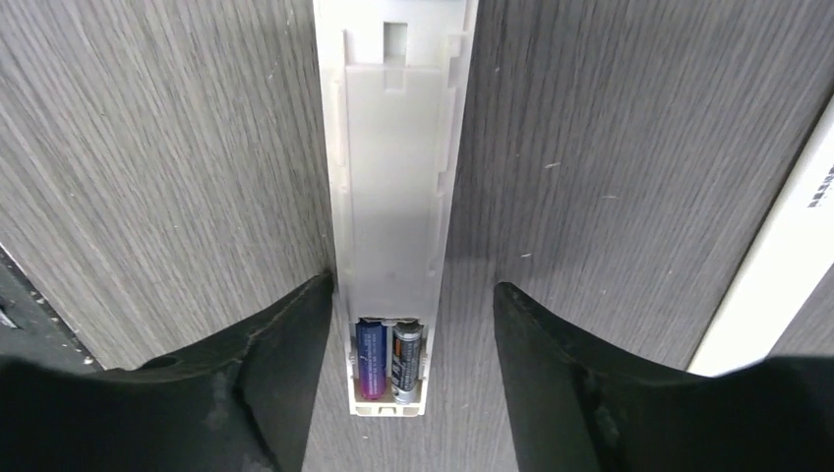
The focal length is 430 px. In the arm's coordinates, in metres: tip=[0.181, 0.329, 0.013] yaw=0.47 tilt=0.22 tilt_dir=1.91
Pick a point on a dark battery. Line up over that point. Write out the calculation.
Dark battery: pixel (406, 329)
Going straight down, the gripper lands at: (410, 285)
Gap right in the picture ~ -0.001 m
Gap up in the picture ~ 0.000 m
Picture right, in the arm's axes = (cos(yaw), sin(yaw)) = (cos(0.47), sin(0.47)) = (0.892, 0.453)
Picture up, in the arm's axes = (-sin(yaw), cos(yaw)) = (-0.453, 0.892)
Move = gap right * picture right + gap up * picture up = -0.001 * (0.892, 0.453) + 0.000 * (-0.453, 0.892) = (-0.001, 0.000) m
New position = tip + move = (0.181, 0.329) + (-0.001, 0.000) = (0.180, 0.329) m
Length of the move = sqrt((-0.001)**2 + 0.000**2) = 0.001 m
Lined up before the move (within 0.02 m)? 0.001 < 0.02, so yes
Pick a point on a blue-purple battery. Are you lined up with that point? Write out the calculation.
Blue-purple battery: pixel (372, 339)
Going straight down, the gripper lands at: (410, 285)
Gap right in the picture ~ -0.012 m
Gap up in the picture ~ -0.004 m
Picture right, in the arm's axes = (cos(yaw), sin(yaw)) = (cos(0.47), sin(0.47)) = (0.892, 0.453)
Picture up, in the arm's axes = (-sin(yaw), cos(yaw)) = (-0.453, 0.892)
Move = gap right * picture right + gap up * picture up = -0.012 * (0.892, 0.453) + (-0.004) * (-0.453, 0.892) = (-0.009, -0.009) m
New position = tip + move = (0.181, 0.329) + (-0.009, -0.009) = (0.172, 0.320) m
Length of the move = sqrt((-0.009)**2 + (-0.009)**2) = 0.013 m
Lined up (within 0.02 m)? 0.013 < 0.02, so yes
